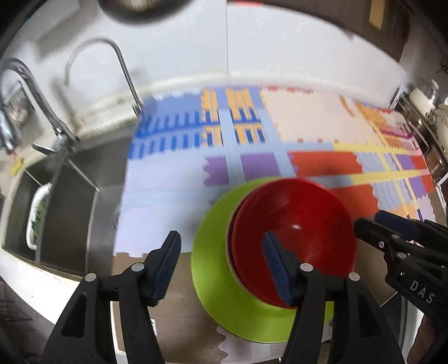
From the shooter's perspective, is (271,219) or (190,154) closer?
(271,219)

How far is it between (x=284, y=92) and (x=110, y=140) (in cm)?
44.9

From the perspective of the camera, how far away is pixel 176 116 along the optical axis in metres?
0.338

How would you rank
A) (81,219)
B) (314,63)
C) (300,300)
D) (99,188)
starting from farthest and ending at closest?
(99,188)
(81,219)
(314,63)
(300,300)

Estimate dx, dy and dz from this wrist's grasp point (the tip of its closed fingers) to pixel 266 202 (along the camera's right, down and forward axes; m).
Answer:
(0.042, -0.023, 0.029)

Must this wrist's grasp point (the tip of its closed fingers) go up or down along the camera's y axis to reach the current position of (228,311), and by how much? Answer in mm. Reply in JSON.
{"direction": "down", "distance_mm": 95}

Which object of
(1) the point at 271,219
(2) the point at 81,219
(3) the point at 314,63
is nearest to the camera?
(1) the point at 271,219

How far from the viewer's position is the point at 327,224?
0.148 metres

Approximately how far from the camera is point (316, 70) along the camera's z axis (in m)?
0.338

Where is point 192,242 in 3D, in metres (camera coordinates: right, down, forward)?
(-0.038, 0.067, 0.212)

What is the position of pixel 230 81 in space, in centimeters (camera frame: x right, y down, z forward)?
(2.1, -27.0, 36.6)

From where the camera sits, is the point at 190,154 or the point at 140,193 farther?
the point at 190,154

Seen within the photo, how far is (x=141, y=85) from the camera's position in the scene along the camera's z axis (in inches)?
13.38

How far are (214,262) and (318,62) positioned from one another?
522 mm

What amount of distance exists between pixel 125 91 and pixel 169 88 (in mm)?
123

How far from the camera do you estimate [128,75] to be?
0.794 ft

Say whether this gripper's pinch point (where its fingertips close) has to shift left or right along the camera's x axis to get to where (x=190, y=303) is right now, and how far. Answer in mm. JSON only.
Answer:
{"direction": "left", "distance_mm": 37}

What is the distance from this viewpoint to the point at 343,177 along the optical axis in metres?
0.253

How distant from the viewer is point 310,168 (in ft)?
0.862

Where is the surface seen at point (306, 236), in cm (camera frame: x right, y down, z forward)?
(9.1, 4.9, 16.5)

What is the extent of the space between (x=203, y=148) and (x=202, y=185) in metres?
0.073

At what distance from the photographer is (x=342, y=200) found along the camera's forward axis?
0.758 feet

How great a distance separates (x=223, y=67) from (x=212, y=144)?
22.4 cm

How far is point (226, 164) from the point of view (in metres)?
0.270

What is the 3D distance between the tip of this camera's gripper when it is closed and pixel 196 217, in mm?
104

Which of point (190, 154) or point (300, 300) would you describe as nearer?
point (300, 300)

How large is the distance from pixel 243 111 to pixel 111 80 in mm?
347
